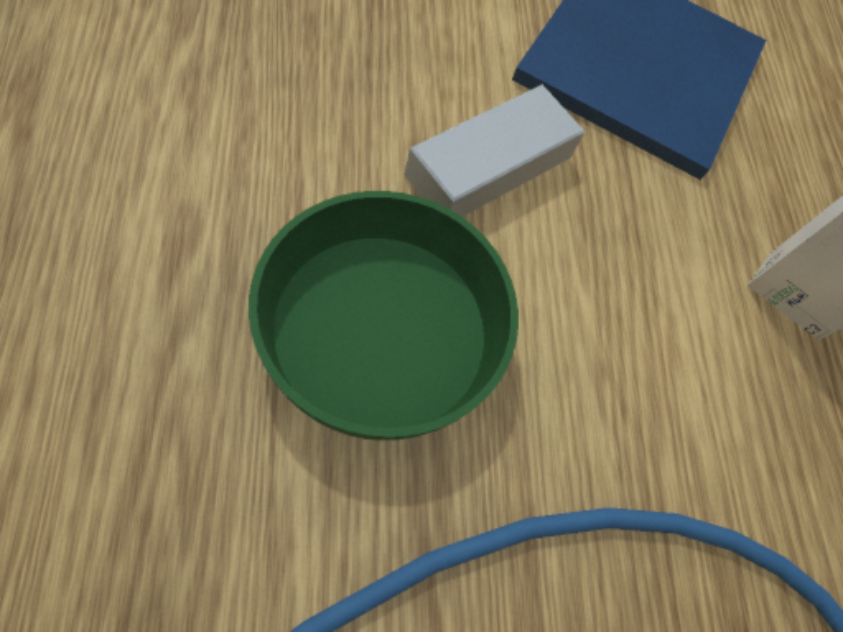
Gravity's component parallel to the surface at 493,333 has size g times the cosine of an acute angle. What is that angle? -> About 13°
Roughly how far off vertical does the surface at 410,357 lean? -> About 90°
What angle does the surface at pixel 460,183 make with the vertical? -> About 89°
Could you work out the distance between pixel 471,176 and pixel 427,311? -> About 1.8 in
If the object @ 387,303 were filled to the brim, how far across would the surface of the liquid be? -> About 2.8 in
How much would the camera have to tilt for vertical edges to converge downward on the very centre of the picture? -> About 26°
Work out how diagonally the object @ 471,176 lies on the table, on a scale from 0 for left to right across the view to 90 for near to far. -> About 36°
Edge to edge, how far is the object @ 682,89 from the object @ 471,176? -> About 0.4 in
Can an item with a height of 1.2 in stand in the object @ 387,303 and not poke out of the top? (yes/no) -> No
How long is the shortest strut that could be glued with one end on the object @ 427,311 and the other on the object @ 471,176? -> About 0.3 in
